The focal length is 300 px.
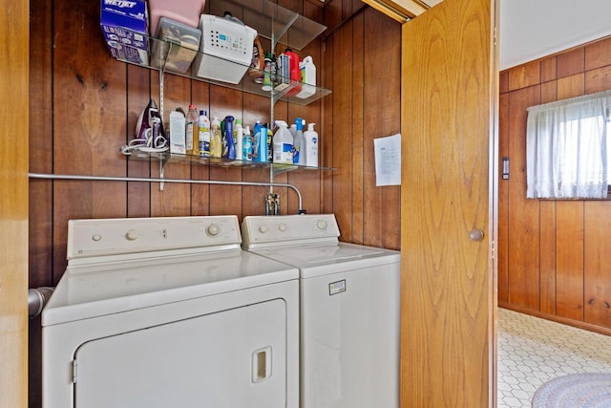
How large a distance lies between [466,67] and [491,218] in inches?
24.7

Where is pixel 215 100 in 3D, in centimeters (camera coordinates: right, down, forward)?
(-51, -58, 171)

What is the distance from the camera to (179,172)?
1.61m

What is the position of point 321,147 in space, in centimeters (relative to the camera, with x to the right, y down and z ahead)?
(11, -40, 213)

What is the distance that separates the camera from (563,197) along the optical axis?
286cm

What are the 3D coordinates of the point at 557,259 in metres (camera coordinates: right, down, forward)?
(2.46, 0.54, 2.96)

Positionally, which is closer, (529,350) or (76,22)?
(76,22)

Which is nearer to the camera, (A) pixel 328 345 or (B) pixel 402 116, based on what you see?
(A) pixel 328 345

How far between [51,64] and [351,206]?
5.35 feet

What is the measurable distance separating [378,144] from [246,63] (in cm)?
81

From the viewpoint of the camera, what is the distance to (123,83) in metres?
1.46

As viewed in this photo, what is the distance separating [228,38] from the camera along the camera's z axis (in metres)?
1.44

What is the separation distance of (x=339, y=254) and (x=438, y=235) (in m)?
0.46

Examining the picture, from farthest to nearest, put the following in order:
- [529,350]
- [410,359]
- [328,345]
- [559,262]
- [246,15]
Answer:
1. [559,262]
2. [529,350]
3. [246,15]
4. [410,359]
5. [328,345]

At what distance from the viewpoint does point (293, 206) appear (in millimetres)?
2016

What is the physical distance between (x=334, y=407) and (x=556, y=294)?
2.91 meters

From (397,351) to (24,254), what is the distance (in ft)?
4.89

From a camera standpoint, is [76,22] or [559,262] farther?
[559,262]

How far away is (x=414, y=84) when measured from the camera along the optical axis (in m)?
1.45

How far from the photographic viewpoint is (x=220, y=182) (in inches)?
67.3

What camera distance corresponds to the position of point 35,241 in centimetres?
127

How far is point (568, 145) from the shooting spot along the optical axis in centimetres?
281

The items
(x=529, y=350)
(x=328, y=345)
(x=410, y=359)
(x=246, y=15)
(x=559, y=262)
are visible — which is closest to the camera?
(x=328, y=345)
